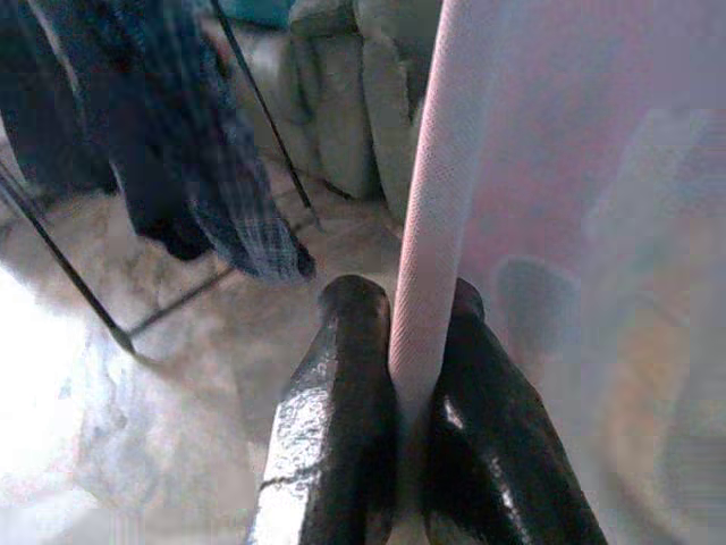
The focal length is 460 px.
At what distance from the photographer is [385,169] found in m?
0.970

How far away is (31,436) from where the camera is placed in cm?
81.0

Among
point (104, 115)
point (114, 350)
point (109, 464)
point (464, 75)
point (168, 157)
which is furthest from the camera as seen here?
point (114, 350)

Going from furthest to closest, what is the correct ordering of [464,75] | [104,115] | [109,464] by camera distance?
1. [109,464]
2. [104,115]
3. [464,75]

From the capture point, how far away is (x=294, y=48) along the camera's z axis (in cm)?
95.9

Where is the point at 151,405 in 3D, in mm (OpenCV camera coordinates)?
(-401, 238, 833)

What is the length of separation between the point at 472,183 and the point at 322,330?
31 millimetres

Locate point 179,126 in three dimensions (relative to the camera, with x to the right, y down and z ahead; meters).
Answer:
(-0.178, -0.141, 0.424)

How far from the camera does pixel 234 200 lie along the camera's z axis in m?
0.462

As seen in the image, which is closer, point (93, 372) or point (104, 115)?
point (104, 115)

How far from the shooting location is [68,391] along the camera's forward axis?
2.841 feet

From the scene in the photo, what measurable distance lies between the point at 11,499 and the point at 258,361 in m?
0.440

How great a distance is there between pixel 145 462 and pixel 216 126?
615 mm

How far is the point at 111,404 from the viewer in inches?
33.09

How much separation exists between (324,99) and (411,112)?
0.965 feet

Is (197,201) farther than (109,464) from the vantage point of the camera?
No

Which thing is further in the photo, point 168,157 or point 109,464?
point 109,464

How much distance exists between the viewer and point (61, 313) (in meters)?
1.004

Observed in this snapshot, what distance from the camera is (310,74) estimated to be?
987mm

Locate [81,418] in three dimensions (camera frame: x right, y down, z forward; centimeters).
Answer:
(-52.8, 25.9, 82.6)

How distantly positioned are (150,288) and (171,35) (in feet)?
2.575

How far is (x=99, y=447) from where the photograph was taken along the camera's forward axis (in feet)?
2.576

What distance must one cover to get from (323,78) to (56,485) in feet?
2.984
